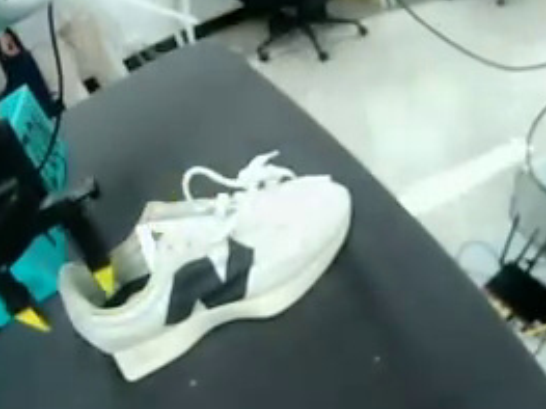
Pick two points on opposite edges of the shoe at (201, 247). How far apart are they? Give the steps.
Actual span ~ 13.0 cm
Edges: (169, 205), (256, 318)
Span in the image = sqrt((256 - 169)**2 + (318 - 205)**2) = 143 px
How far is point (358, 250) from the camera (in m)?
0.43
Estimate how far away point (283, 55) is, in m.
2.48
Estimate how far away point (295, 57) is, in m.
2.43
